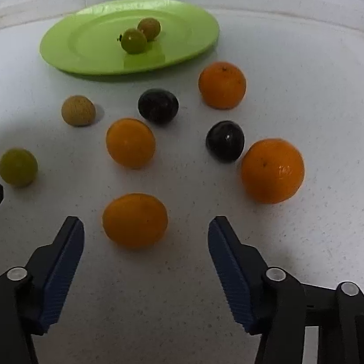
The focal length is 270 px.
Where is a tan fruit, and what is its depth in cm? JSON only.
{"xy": [79, 110], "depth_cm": 20.4}
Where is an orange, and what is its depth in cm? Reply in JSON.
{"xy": [136, 220], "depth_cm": 13.3}
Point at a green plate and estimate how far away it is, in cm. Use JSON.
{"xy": [89, 53], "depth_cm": 29.2}
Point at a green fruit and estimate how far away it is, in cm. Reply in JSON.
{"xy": [18, 166], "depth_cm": 16.9}
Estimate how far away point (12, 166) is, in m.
0.17
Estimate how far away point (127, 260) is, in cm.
14.3
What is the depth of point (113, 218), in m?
0.14
